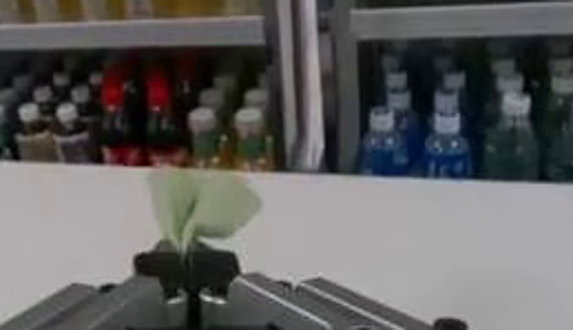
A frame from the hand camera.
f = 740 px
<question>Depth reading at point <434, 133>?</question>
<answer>around 99.6 cm</answer>
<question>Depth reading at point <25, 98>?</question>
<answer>around 119.5 cm</answer>
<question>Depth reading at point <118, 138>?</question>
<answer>around 107.1 cm</answer>
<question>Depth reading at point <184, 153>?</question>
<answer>around 107.2 cm</answer>
